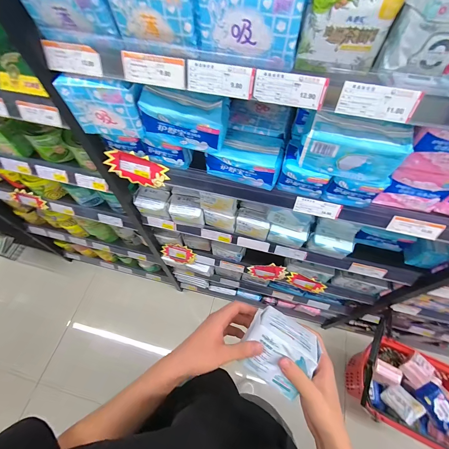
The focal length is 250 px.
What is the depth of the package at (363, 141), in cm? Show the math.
Edges: (301, 138), (408, 156)
Physical size ≈ 18.4 cm
Apparent size = √((408 − 301)² + (156 − 138)²) = 109 px
Depth = focal length × physical size / apparent size = 250 × 18.4 / 109 = 42.2 cm
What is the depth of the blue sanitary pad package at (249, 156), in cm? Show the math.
Edges: (205, 154), (280, 172)
Physical size ≈ 16.7 cm
Apparent size = √((280 − 205)² + (172 − 154)²) = 77 px
Depth = focal length × physical size / apparent size = 250 × 16.7 / 77 = 54.2 cm
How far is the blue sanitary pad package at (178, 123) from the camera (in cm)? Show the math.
Edges: (138, 110), (228, 125)
Physical size ≈ 17.3 cm
Apparent size = √((228 − 138)² + (125 − 110)²) = 91 px
Depth = focal length × physical size / apparent size = 250 × 17.3 / 91 = 47.5 cm
